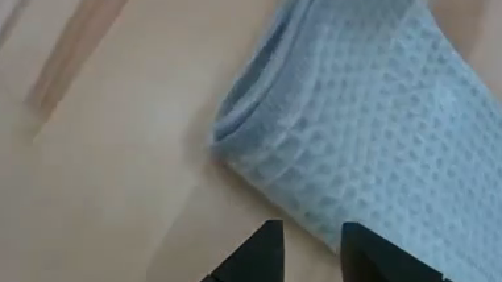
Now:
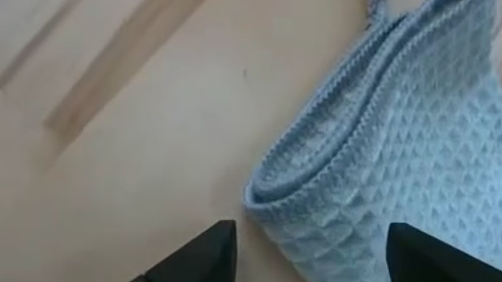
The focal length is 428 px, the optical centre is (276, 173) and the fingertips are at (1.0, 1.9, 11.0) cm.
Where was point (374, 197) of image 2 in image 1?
[319, 118]
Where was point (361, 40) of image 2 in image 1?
out of view
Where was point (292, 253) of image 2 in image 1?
[257, 181]
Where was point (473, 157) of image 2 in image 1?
[415, 79]
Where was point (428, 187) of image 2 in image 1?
[377, 111]
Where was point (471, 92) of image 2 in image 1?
[401, 21]
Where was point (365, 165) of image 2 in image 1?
[302, 90]
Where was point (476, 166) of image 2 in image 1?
[420, 87]
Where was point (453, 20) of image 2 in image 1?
out of view
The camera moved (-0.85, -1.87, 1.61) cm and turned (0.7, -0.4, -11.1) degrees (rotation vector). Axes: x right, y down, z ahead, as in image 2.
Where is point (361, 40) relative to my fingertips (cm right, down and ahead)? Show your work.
Match in image 1: out of view, so can't triangulate
Depth: about 13.5 cm
Right of the camera = (x - centre x) * depth / focal length = (361 - 276) * 13.5 / 428 = 2.7 cm
Down from the camera = (y - centre y) * depth / focal length = (40 - 173) * 13.5 / 428 = -4.2 cm
Offset = (right, down, depth) - fingertips = (2.7, -4.2, 13.5) - (1.0, 1.9, 11.0) = (1.7, -6.1, 2.5) cm
If I closed now, would that point be between the fingertips? no
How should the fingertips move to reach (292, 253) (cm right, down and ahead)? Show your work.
Match in image 1: (257, 181)
Lens distortion: small
With the camera's turn undone = (257, 181) rotated by (-0.7, 0.4, 11.1) degrees = (258, 183)
Parallax in y = 183 - 253 = -70 px
Pixels from centre = 183 - 173 = 10 px
Depth = (focal length * move down - pixels from centre * move ahead) / parallax = (428 * (-1.87) - 10 * 1.61) / (-70) = (-800.36 - 16.1) / (-70) = -816.46 / (-70) = 11.7 cm
Right of the camera = (x - centre x) * depth / focal length = (292 - 276) * 11.7 / 428 = 0.4 cm
Down from the camera = (y - centre y) * depth / focal length = (253 - 173) * 11.7 / 428 = 2.2 cm
Offset = (right, down, depth) - fingertips = (0.4, 2.2, 11.7) - (1.0, 1.9, 11.0) = (-0.6, 0.3, 0.7) cm
If I closed now, would that point be between the fingertips? maybe
